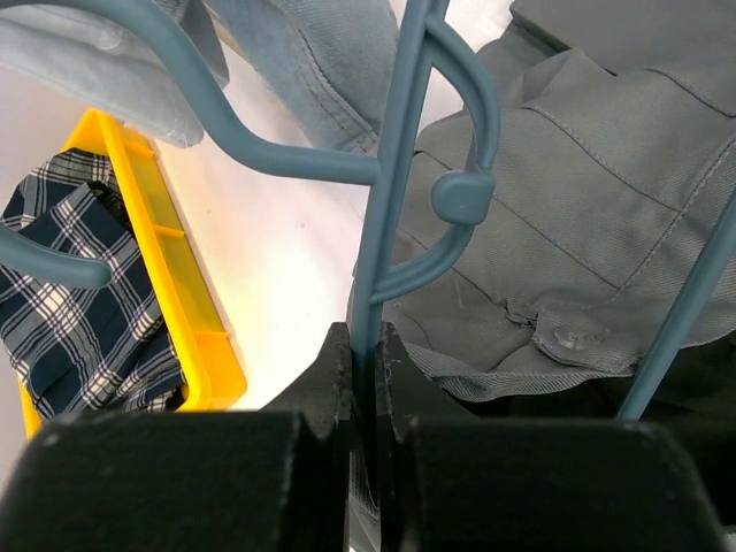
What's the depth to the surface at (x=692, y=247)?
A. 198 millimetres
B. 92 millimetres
A.
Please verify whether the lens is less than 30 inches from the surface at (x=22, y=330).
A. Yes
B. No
A.
